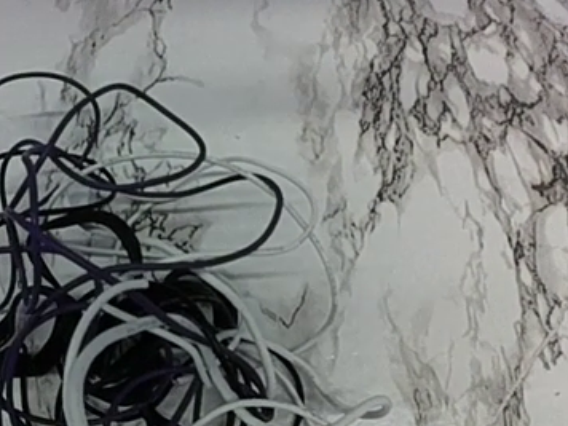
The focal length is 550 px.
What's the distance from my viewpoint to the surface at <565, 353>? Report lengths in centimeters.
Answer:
Its depth is about 19.5 cm.
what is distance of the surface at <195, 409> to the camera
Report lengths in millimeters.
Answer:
164 mm.
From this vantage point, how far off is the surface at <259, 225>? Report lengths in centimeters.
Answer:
It's 19.9 cm away.
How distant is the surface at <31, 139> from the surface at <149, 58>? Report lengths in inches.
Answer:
They're about 2.4 in apart.
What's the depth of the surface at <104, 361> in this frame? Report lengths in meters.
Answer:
I'd estimate 0.158 m.
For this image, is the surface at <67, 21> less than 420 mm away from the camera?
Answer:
yes
